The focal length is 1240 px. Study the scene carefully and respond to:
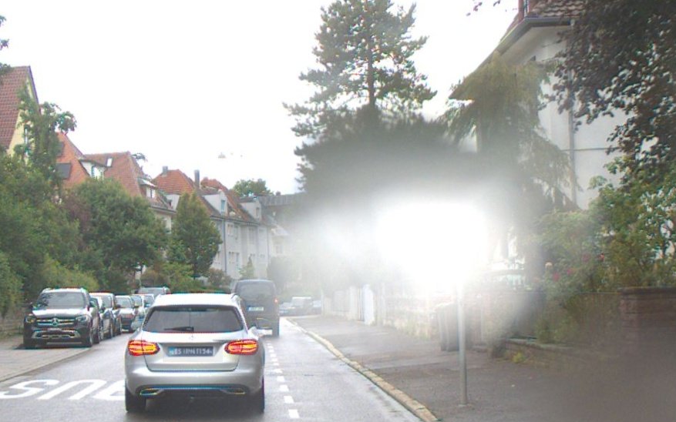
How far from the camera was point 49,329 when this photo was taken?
3366 cm

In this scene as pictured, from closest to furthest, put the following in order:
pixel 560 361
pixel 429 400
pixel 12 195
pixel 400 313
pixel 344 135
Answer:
pixel 429 400, pixel 560 361, pixel 400 313, pixel 12 195, pixel 344 135

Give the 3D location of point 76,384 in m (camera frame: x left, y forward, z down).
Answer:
(4.12, 19.33, 2.60)

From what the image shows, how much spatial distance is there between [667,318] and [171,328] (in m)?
5.70

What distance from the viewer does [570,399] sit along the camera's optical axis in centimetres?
1439

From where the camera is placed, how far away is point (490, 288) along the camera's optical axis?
2316 centimetres

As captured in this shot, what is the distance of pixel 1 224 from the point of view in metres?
44.5

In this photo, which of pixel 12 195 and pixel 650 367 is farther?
pixel 12 195

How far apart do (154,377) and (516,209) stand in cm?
1226

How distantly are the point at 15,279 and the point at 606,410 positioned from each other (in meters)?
33.5

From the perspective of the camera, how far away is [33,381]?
1996 cm

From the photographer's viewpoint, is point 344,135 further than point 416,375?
Yes

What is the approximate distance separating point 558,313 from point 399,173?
162ft

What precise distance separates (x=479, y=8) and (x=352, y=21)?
51.8 meters

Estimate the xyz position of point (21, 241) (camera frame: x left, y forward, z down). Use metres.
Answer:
(11.35, 44.19, 1.05)

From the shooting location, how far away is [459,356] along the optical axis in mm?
22130

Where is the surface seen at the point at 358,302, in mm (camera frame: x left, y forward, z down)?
(-946, 56226, 3940)

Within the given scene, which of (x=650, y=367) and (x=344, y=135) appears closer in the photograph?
(x=650, y=367)

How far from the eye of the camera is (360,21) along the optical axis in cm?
6314

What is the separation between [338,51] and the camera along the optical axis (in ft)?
206

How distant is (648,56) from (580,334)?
27.3ft

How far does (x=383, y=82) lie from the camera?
203ft

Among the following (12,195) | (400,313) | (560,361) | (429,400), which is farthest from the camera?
(12,195)
